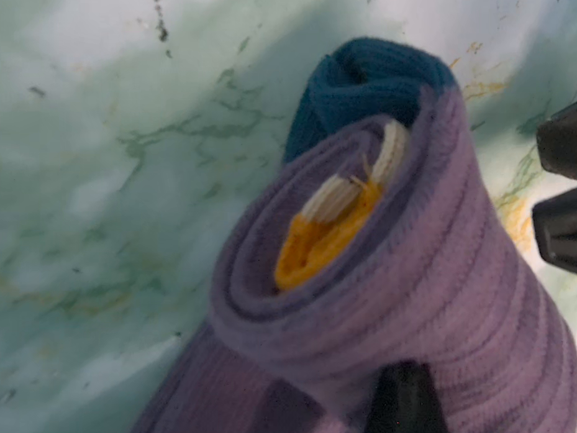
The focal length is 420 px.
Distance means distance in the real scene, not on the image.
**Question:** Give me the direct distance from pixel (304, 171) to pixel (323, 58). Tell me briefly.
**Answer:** Pixel (304, 171) and pixel (323, 58) are 2.8 cm apart.

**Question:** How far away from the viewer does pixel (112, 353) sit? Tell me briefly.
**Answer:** The camera is separated from pixel (112, 353) by 10.7 cm.

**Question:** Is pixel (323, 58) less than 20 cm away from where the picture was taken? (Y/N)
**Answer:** Y

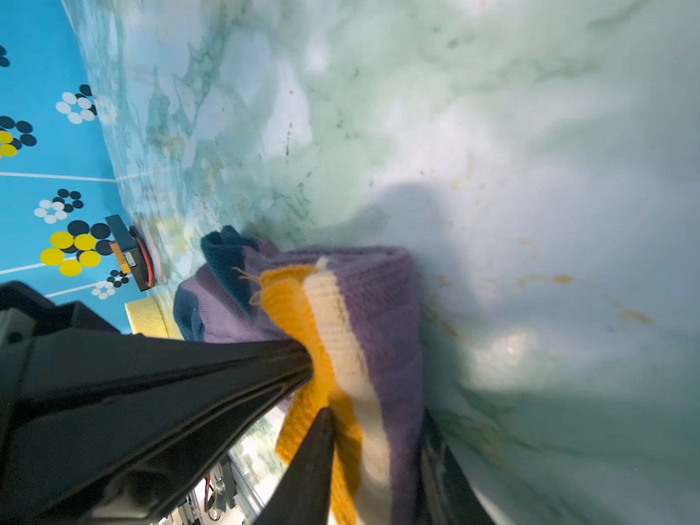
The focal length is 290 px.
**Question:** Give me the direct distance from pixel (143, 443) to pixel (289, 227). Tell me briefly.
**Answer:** Pixel (143, 443) and pixel (289, 227) are 8.1 cm apart.

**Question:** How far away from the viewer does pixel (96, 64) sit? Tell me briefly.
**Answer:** The camera is separated from pixel (96, 64) by 40.3 cm.

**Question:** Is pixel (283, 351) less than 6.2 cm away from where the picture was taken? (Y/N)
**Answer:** N

